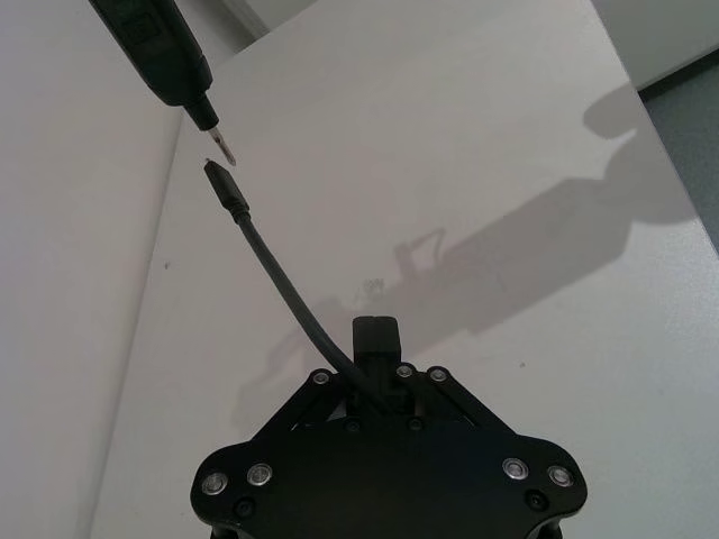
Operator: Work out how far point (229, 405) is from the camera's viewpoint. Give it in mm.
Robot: 405 mm.
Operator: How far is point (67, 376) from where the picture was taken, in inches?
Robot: 18.8 in.
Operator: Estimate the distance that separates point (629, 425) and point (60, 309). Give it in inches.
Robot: 22.0 in.
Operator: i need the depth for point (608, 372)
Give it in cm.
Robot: 26.5 cm.
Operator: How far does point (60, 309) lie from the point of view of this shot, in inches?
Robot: 19.8 in.
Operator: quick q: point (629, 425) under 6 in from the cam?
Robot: No.
